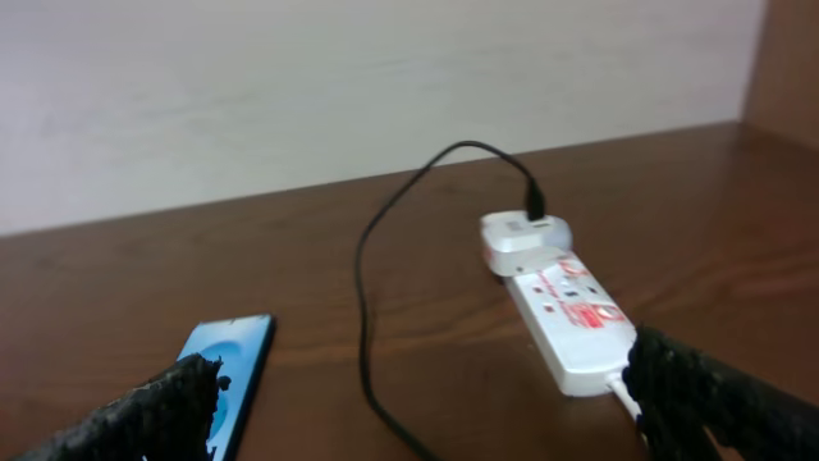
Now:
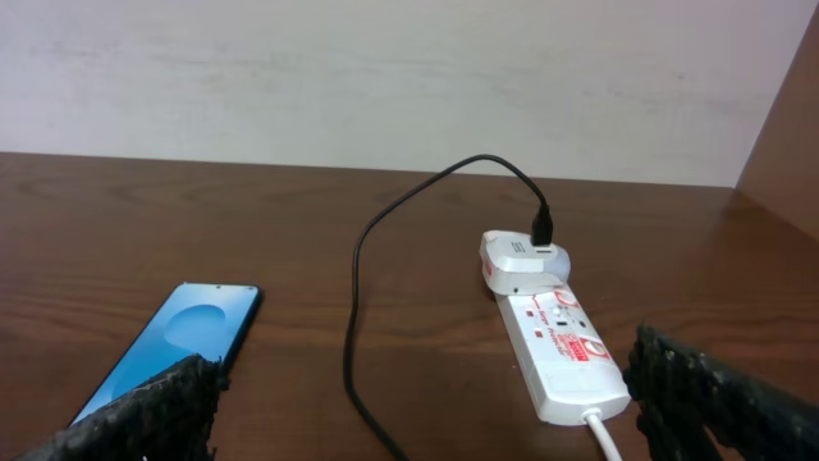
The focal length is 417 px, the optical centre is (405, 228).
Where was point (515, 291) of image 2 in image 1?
[519, 270]
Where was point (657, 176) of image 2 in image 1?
[654, 123]
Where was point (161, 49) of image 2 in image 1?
[142, 105]
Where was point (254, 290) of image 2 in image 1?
[266, 318]
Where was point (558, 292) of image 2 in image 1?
[564, 263]
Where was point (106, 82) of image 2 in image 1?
[99, 148]
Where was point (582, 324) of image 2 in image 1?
[593, 290]
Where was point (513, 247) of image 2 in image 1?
[509, 227]
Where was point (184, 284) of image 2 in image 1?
[200, 326]
